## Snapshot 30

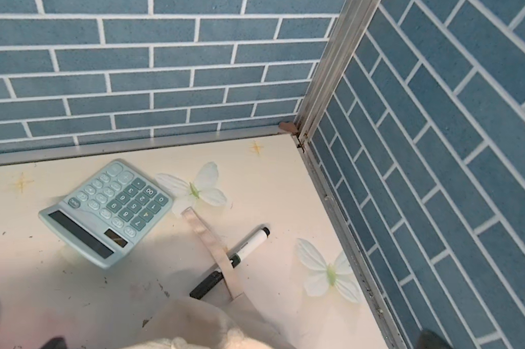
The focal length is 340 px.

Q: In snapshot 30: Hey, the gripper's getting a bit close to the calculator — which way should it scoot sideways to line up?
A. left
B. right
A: A
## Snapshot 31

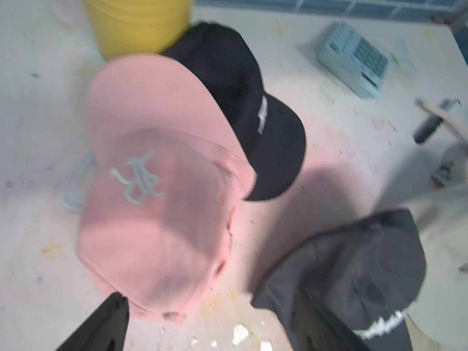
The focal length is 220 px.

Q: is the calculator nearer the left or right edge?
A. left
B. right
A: B
